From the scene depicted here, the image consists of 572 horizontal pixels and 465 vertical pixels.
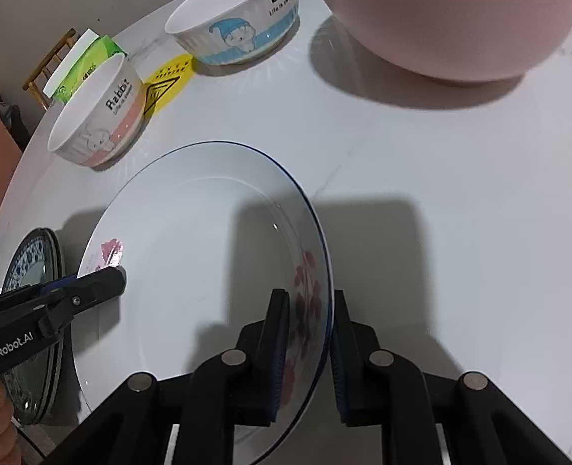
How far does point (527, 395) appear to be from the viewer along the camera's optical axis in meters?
0.081

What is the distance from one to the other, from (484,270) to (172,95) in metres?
0.285

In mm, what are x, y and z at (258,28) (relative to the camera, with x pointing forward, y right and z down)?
(182, -22, -143)

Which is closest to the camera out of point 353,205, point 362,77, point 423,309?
point 423,309

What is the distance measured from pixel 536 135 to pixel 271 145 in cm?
15.2

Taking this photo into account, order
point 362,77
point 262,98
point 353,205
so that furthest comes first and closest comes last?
1. point 262,98
2. point 362,77
3. point 353,205

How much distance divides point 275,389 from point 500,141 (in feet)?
0.485

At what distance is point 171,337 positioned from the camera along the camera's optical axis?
0.151 m

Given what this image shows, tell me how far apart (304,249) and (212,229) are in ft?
0.202

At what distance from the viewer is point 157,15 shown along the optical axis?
1.487 feet

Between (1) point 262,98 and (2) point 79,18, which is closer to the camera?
(1) point 262,98

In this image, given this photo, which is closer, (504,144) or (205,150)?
(504,144)

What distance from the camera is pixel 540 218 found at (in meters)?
0.102

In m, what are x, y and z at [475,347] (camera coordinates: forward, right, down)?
(0.099, 0.074, 0.046)

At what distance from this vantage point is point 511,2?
57mm

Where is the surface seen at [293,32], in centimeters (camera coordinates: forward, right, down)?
(22.4, 0.4, -17.0)

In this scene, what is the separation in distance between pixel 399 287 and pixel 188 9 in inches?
11.05

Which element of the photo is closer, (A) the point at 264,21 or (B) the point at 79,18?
(A) the point at 264,21

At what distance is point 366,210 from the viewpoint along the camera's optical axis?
5.51 inches

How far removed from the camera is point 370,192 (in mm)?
142

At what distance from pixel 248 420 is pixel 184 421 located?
0.018m

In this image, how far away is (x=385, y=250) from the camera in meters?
0.129

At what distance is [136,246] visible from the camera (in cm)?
17.9
